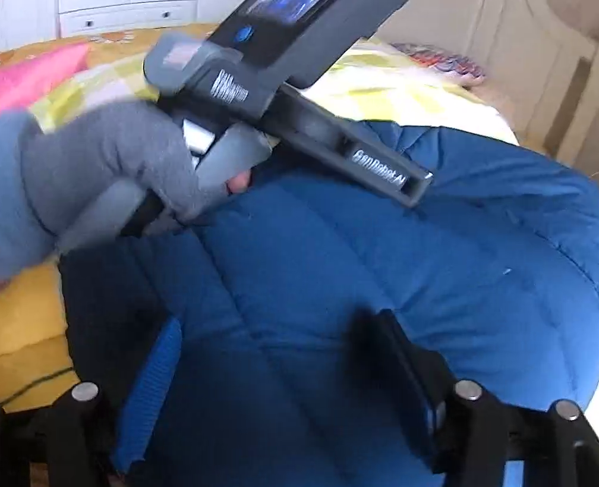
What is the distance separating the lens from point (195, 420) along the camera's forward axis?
99 mm

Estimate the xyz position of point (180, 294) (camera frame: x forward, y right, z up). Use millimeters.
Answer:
(128, -43, -19)

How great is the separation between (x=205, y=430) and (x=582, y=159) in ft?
4.38

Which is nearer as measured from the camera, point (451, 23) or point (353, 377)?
point (353, 377)

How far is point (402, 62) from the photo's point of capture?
565mm

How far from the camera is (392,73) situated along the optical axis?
50.2 cm

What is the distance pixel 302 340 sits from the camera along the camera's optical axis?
123 mm

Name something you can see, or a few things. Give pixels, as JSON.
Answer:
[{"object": "jacket", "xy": [455, 253]}]

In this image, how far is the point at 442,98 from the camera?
51.1cm

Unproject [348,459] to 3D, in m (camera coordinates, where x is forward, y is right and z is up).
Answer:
(0.095, 0.015, -0.064)

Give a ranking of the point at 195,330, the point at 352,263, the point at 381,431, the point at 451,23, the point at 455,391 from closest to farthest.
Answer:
the point at 455,391, the point at 381,431, the point at 195,330, the point at 352,263, the point at 451,23

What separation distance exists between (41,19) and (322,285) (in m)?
2.16

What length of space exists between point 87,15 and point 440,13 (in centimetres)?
176.5

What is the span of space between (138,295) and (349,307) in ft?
0.25

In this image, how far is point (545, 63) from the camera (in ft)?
3.00

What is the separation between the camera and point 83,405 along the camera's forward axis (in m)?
0.07

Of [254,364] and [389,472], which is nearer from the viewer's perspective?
[389,472]

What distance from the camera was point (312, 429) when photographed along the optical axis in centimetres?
10.1
